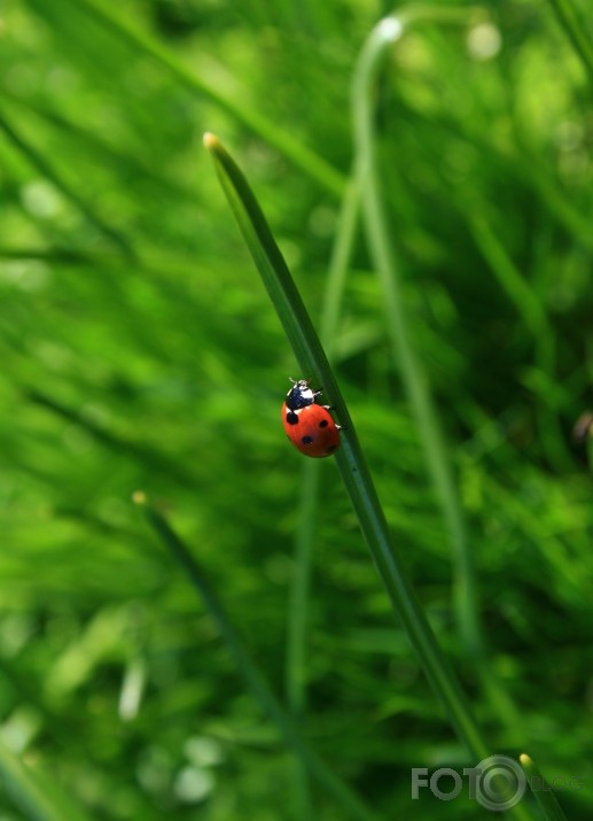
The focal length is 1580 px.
[INFO] Distance (the curved grass blade located at x=351, y=442, point x=397, y=580): 0.6 in
[INFO] depth reading for the curved grass blade located at x=351, y=442: 5.4 in
[INFO] point x=266, y=263–point x=403, y=594 distance: 1.3 in
[INFO] point x=397, y=580 distance from lens: 5.7 in
[INFO] sensor-to-point x=403, y=594 distance: 5.7 in
